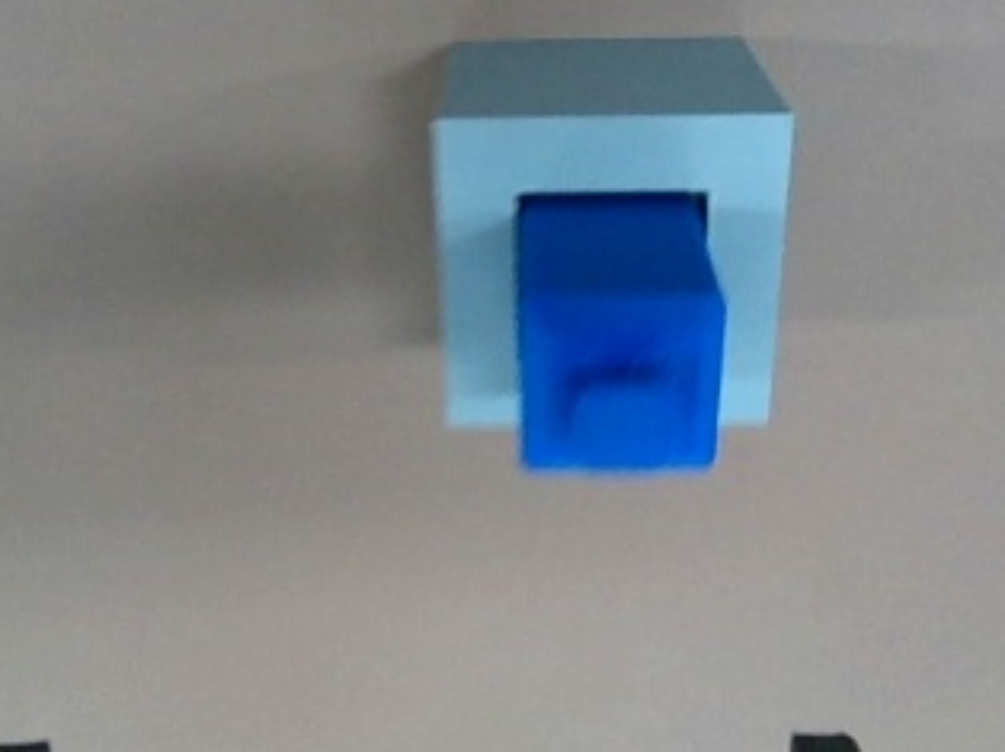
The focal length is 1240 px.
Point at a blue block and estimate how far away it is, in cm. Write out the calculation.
Position in the image: (622, 312)
Endpoints: (516, 332), (724, 332)
Apparent span = 724 - 516 = 208 px
Physical span ≈ 4.7 cm
Depth = focal length × physical span / apparent span = 1240 × 4.7 / 208 = 28.0 cm
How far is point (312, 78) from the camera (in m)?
0.394
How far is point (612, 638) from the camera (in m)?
0.489
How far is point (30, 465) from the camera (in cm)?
45.7
